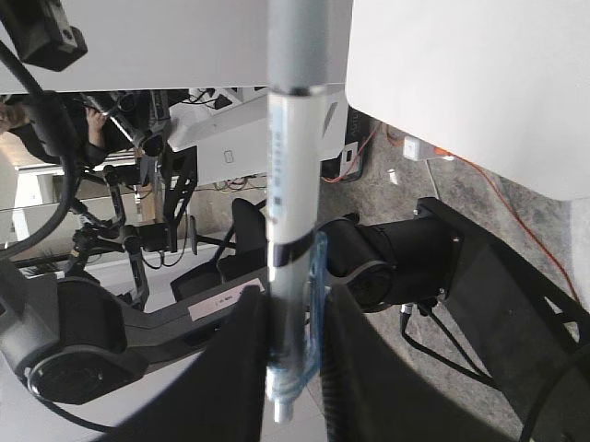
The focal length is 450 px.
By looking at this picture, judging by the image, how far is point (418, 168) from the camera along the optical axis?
1682 millimetres

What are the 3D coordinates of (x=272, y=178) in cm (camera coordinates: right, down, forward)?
(-0.5, -0.6, 9.9)

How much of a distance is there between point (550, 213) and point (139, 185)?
1667mm

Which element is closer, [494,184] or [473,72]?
[473,72]

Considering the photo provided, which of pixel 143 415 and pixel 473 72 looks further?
pixel 473 72

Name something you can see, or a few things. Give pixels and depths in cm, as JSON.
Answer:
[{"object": "pen", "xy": [293, 184], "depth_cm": 9.8}]

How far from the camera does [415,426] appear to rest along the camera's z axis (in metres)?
0.061

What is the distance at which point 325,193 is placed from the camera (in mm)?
2367

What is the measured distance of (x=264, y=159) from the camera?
1.790 metres

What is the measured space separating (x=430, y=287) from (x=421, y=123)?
222mm

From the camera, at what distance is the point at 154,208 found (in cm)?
169.1

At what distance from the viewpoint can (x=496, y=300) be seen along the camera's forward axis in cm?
48.7

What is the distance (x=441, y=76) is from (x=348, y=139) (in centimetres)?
137.4

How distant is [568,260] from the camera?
1.208 m

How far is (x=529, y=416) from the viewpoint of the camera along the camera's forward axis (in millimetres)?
465

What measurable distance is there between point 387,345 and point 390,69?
619 mm

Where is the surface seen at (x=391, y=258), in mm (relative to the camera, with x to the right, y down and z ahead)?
(101, 58, 484)
